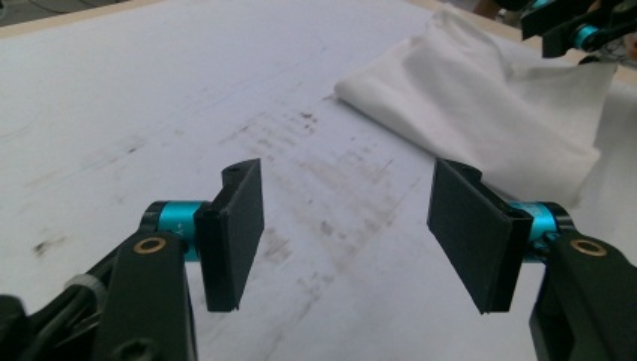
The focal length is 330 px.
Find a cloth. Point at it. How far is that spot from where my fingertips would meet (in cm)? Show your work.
Where the fingertips would meet: at (346, 202), depth: about 11.4 cm
Cloth: at (489, 112), depth: about 24.5 cm
Forward = object depth - fingertip depth = 24.5 - 11.4 = 13.1 cm
Right of the fingertips: about 11.9 cm
Down from the fingertips: about -5.9 cm
Distance = sqrt(forward^2 + right^2 + down^2) = sqrt(13.1^2 + 11.9^2 + (-5.9)^2) = 18.7 cm
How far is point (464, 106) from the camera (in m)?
0.256
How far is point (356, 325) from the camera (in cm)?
15.2
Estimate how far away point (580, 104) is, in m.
0.264
